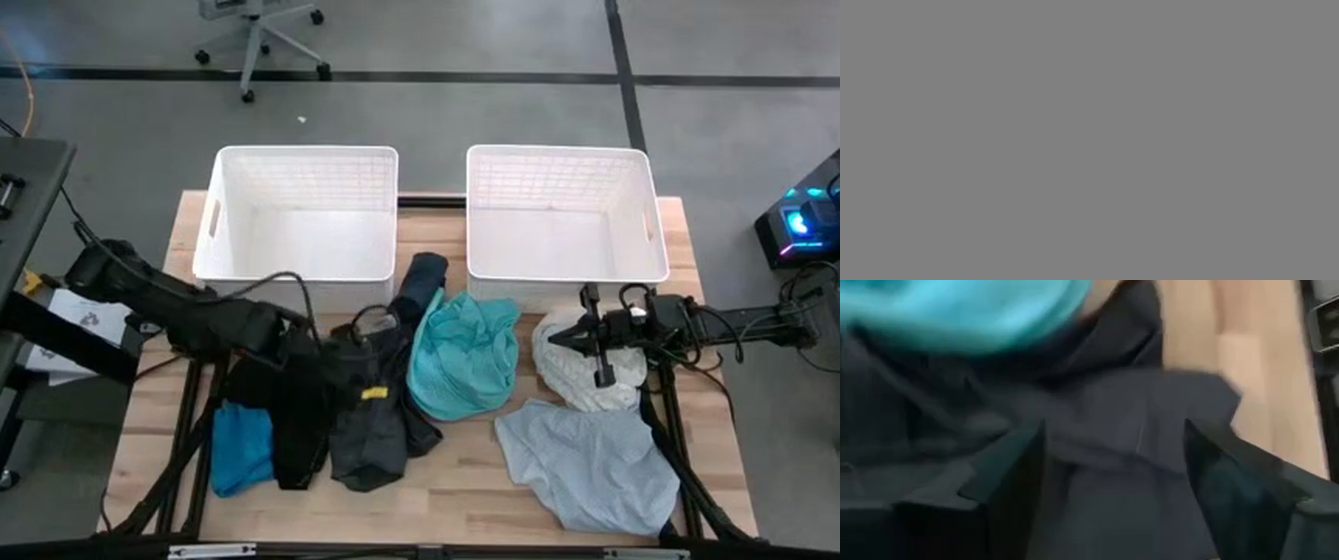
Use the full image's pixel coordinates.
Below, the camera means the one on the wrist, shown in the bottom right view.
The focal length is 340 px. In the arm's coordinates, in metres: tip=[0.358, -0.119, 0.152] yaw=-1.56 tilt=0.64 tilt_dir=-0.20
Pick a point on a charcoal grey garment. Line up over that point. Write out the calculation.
Charcoal grey garment: at (1106, 408)
Spot straight below the gripper: (1077, 452)
Offset right in the picture ≈ 0.020 m
Offset up in the picture ≈ 0.029 m
Picture right, in the arm's axes = (cos(yaw), sin(yaw)) = (cos(-1.56), sin(-1.56)) = (0.011, -1.000)
Picture up, in the arm's axes = (-sin(yaw), cos(yaw)) = (1.000, 0.011)
Move = offset right * picture right + offset up * picture up = 0.020 * (0.011, -1.000) + 0.029 * (1.000, 0.011) = (0.029, -0.020) m
New position = tip + move = (0.358, -0.119) + (0.029, -0.020) = (0.387, -0.139) m
Distance to move = sqrt(0.029^2 + (-0.020)^2) = 0.035 m
Already lined up (within 0.02 m)? 0.035 >= 0.02, so no
